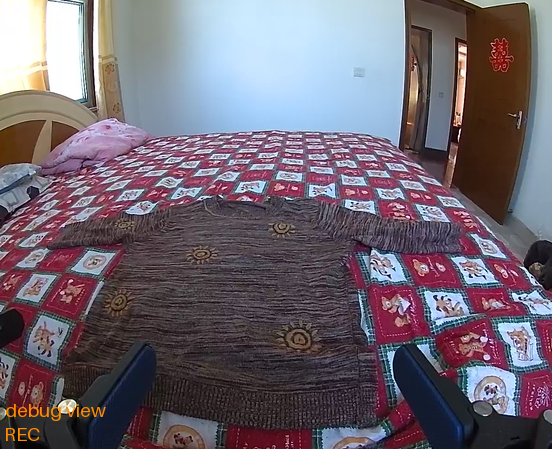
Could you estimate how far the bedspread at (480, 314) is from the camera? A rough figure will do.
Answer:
Approx. 321 mm
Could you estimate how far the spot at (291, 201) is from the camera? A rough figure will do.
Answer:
Approx. 628 mm
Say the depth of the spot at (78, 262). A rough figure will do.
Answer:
Approx. 454 mm
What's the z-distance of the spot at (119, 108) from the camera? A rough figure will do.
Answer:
Approx. 1851 mm
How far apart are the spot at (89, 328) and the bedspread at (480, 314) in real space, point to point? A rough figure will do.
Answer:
Approx. 570 mm
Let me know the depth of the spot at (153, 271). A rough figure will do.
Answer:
Approx. 434 mm
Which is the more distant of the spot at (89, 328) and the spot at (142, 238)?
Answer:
The spot at (142, 238)
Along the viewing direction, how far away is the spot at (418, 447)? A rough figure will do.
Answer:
Approx. 196 mm
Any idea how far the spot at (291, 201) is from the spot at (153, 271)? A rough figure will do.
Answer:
Approx. 328 mm
